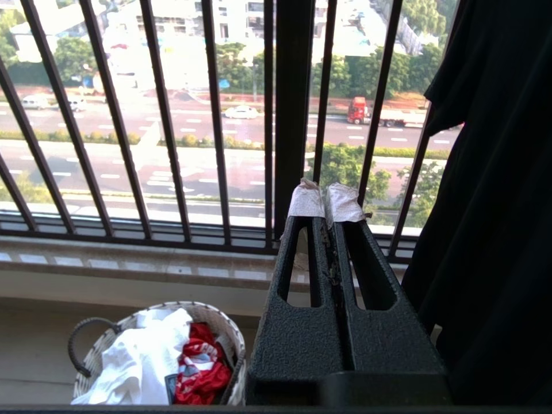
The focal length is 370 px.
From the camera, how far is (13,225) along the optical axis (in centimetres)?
130.0

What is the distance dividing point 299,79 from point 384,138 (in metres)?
0.456

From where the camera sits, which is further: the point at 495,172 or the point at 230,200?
the point at 230,200

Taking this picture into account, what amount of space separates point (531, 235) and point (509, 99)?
139 mm

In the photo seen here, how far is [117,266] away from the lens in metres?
1.244

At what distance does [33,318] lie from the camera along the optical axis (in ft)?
4.548

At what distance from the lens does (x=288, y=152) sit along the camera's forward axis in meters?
0.778

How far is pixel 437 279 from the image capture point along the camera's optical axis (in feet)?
1.595

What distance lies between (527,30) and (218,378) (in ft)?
1.977

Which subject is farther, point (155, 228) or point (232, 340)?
point (155, 228)

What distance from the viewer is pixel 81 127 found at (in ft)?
3.441

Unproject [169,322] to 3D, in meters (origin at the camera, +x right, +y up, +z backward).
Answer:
(-0.179, -0.195, -0.636)

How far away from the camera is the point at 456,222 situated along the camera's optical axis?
472 millimetres

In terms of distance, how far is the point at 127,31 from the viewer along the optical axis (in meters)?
0.873

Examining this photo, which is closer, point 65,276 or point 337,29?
point 337,29

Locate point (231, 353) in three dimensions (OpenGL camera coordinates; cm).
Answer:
(-7.8, -25.9, -66.2)

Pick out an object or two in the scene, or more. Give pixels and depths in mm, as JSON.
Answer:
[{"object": "red garment", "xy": [203, 362], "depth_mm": 603}]

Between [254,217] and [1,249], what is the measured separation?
0.869m
